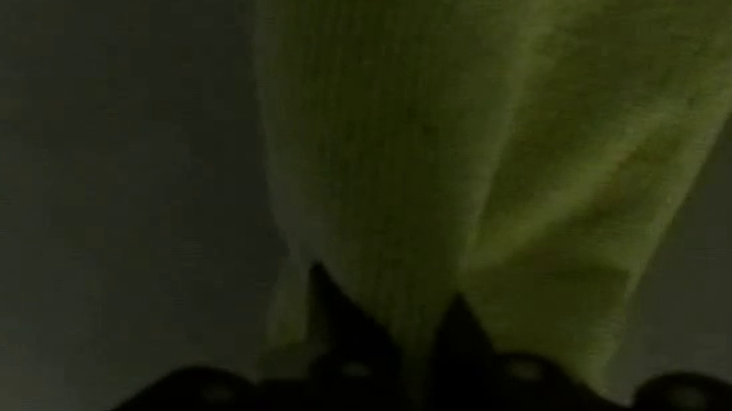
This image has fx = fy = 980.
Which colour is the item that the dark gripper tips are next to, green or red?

Green

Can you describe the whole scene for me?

The picture is dim and somewhat blurry, with a greenish-yellow piece of fabric hanging or lying in folds across the middle and right. Dark gripper parts show along the bottom edge, with two pointed tips reaching up against the fabric. The background is a plain dark grey.

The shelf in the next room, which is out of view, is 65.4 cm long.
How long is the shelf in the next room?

The shelf in the next room is 65.4 cm long.

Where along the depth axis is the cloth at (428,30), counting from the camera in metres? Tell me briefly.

Maybe 0.154 m.

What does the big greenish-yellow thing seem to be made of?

It seems to be made of a soft, textured fabric.

